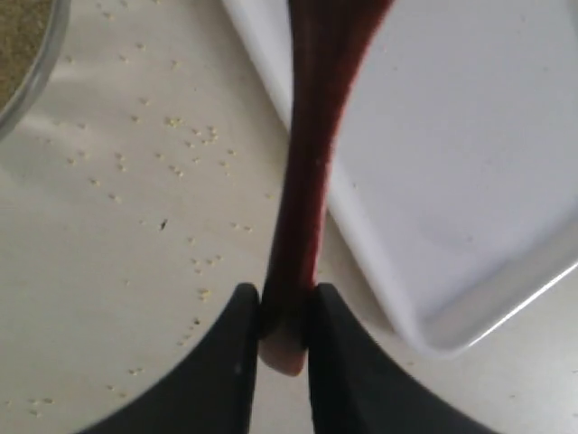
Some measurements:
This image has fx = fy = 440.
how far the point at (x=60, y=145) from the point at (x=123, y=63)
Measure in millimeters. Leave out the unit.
41
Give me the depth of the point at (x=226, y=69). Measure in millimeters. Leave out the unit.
195
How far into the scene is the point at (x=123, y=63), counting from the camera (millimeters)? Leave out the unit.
182
